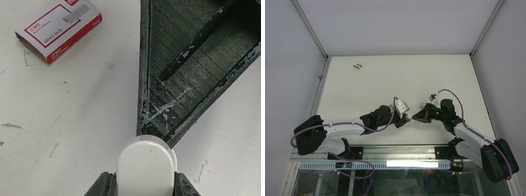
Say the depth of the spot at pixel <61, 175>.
25.5 cm
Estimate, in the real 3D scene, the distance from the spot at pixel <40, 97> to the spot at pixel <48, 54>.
3.6 cm
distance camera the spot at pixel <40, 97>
28.4 cm
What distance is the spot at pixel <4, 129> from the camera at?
27.0 cm
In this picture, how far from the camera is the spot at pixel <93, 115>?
27.9 cm
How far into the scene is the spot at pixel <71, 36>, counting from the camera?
29.9 cm
